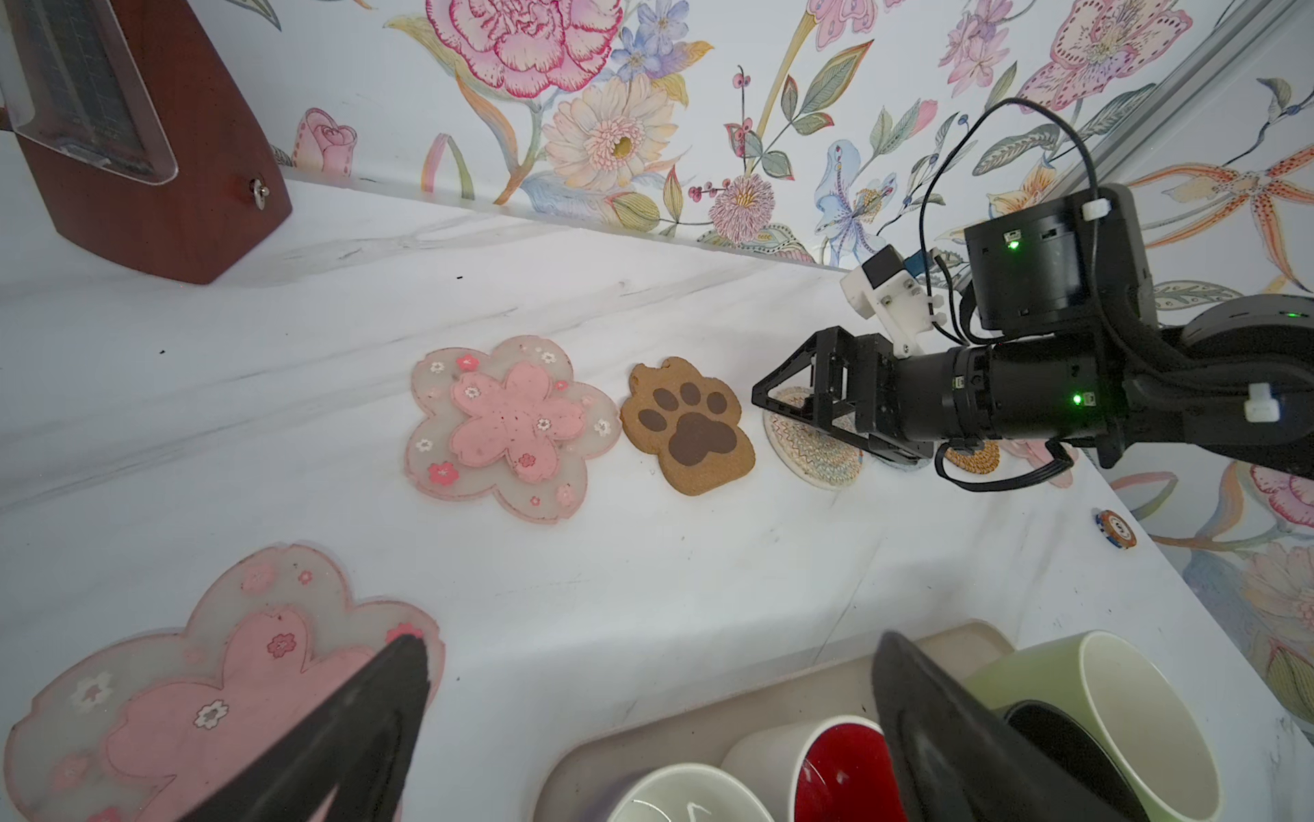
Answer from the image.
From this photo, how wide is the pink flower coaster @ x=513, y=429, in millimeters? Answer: 140
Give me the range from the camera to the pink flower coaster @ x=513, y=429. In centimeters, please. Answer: 33.5
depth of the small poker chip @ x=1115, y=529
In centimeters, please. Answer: 51.1
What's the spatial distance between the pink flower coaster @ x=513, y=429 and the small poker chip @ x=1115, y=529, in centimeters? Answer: 65.1
